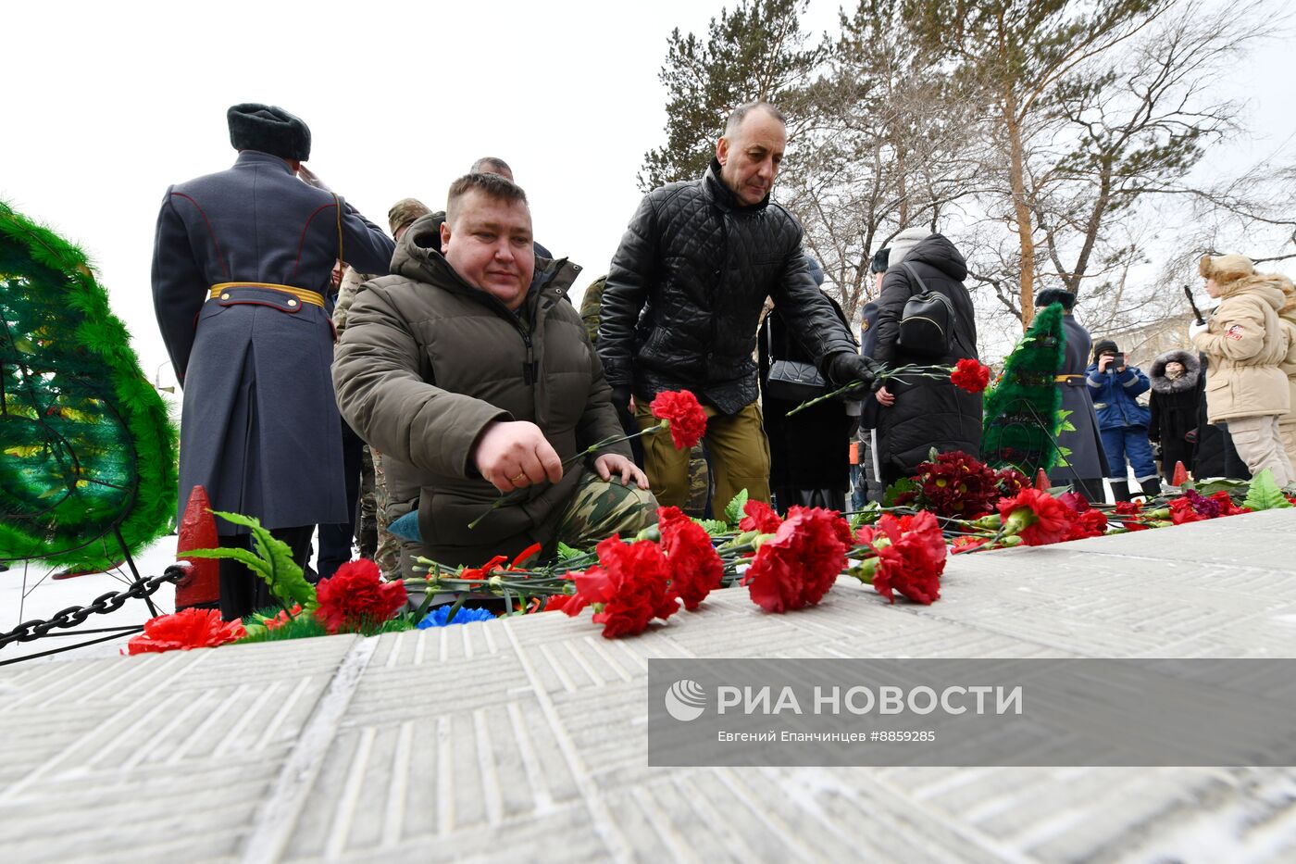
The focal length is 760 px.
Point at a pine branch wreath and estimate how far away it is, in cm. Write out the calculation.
Position in the image: (1028, 400)
Edges: (1013, 466), (1050, 305)
Size in the image = √((1050 - 1013)² + (466 - 305)²) = 165 px
Physical size ≈ 90.4 cm
Distance = focal length × physical size / size in the image = 760 × 90.4 / 165 = 416.4 cm
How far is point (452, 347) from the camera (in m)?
2.138
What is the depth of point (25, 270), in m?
2.482
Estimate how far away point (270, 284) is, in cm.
273.9
